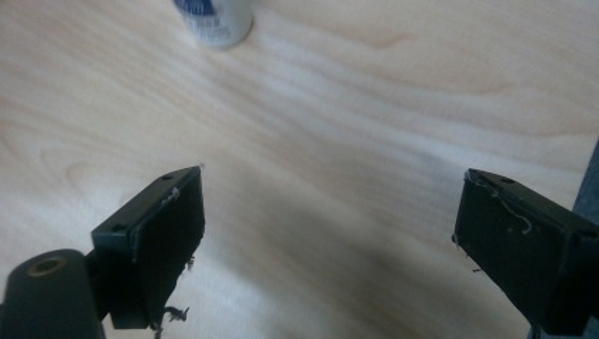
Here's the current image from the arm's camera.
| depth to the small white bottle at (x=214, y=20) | 130 mm |
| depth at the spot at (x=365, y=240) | 126 mm |
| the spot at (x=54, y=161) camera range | 138 mm |
